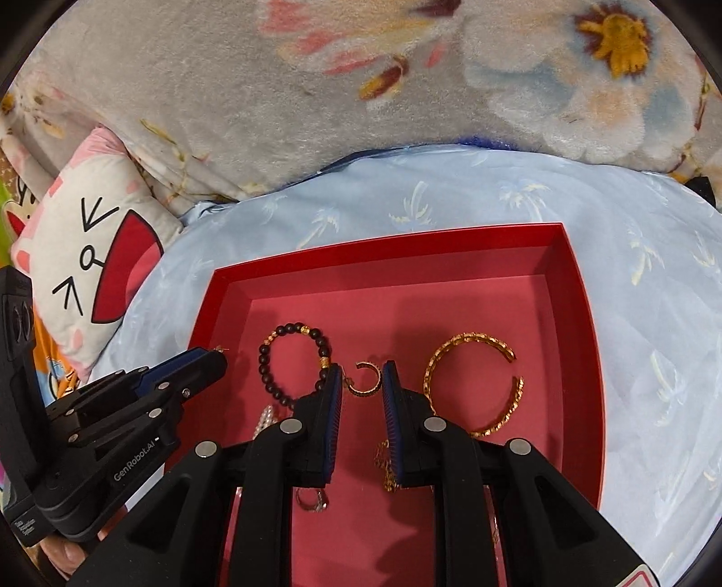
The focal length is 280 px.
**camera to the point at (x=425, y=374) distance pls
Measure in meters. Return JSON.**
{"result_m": 0.152}

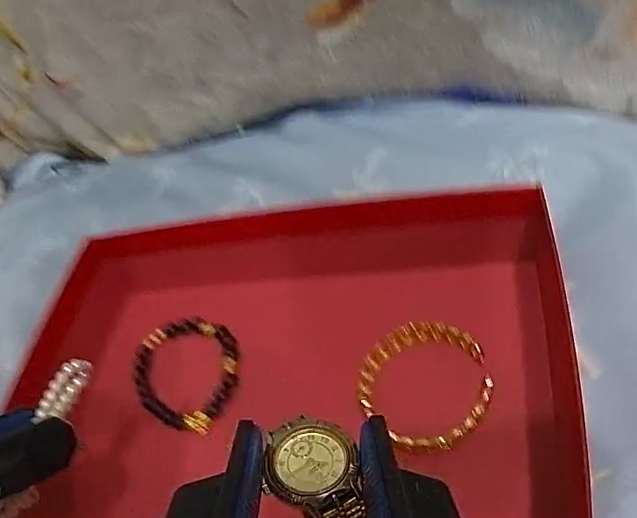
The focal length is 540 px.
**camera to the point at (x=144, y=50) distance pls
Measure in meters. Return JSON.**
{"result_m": 0.377}

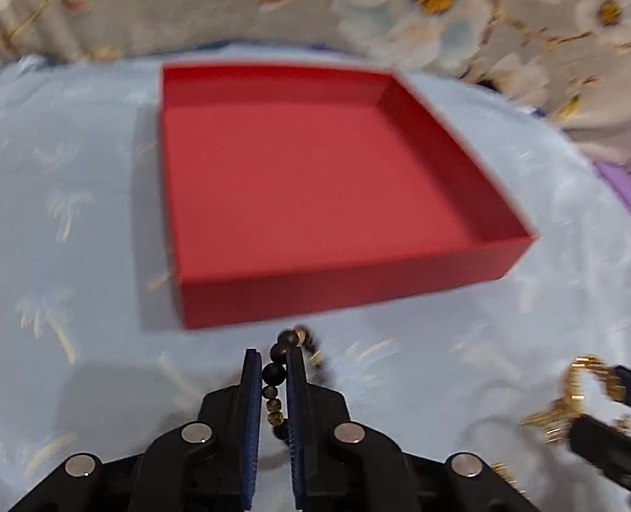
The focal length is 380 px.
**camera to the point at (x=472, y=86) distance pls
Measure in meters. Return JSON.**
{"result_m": 0.523}

